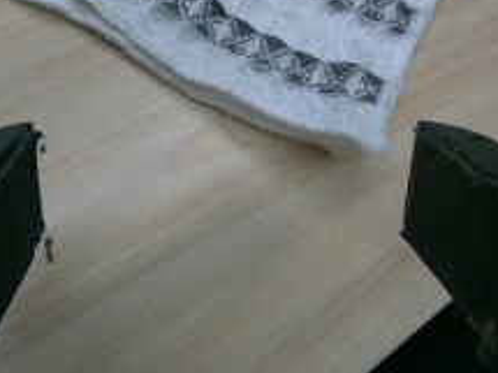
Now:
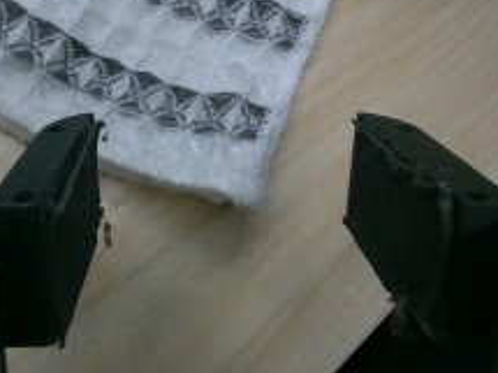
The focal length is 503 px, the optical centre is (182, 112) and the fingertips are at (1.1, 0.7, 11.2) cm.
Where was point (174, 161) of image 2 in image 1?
[305, 111]
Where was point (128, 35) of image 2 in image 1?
[259, 4]
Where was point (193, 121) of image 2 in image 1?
[317, 82]
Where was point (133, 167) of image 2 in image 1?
[268, 112]
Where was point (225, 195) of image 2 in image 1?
[356, 143]
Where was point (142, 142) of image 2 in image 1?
[275, 93]
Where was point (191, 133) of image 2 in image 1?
[316, 92]
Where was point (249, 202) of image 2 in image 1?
[375, 151]
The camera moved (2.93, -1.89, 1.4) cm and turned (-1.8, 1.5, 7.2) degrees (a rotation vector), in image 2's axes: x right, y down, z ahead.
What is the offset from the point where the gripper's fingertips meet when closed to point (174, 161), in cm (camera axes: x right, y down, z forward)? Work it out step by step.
Same point in image 1: (305, 111)
Lens distortion: small
Without the rotation = (305, 111) rotated by (1.8, -1.5, -7.2) degrees = (289, 81)
Disparity in x = 289 − 174 = 115 px
Pixels from centre = 289 − 182 = 107 px
Depth = (focal length × move right − pixels from centre × move ahead) ÷ disparity = (503 × 2.93 − 107 × 1.4) ÷ 115 = (1473.79 − 149.8) ÷ 115 = 1323.99 ÷ 115 = 11.5 cm
Right of the camera = (x − centre x) × depth ÷ focal length = (174 − 182) × 11.5 ÷ 503 = -0.2 cm
Down from the camera = (y − centre y) × depth ÷ focal length = (161 − 112) × 11.5 ÷ 503 = 1.1 cm
From the fingertips = (right, down, depth) − fingertips = (-0.2, 1.1, 11.5) − (1.1, 0.7, 11.2) = (-1.3, 0.4, 0.3) cm
Between the fingers? yes
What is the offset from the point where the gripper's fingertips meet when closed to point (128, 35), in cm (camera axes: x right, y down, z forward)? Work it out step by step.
Same point in image 1: (259, 4)
Lens distortion: small
Without the rotation = (259, 4) rotated by (1.8, -1.5, -7.2) degrees = (231, -20)
Disparity in x = 231 − 128 = 103 px
Pixels from centre = 231 − 182 = 49 px
Depth = (focal length × move right − pixels from centre × move ahead) ÷ disparity = (503 × 2.93 − 49 × 1.4) ÷ 103 = (1473.79 − 68.6) ÷ 103 = 1405.19 ÷ 103 = 13.6 cm
Right of the camera = (x − centre x) × depth ÷ focal length = (128 − 182) × 13.6 ÷ 503 = -1.5 cm
Down from the camera = (y − centre y) × depth ÷ focal length = (35 − 112) × 13.6 ÷ 503 = -2.1 cm
From the fingertips = (right, down, depth) − fingertips = (-1.5, -2.1, 13.6) − (1.1, 0.7, 11.2) = (-2.6, -2.8, 2.4) cm
Between the fingers? no
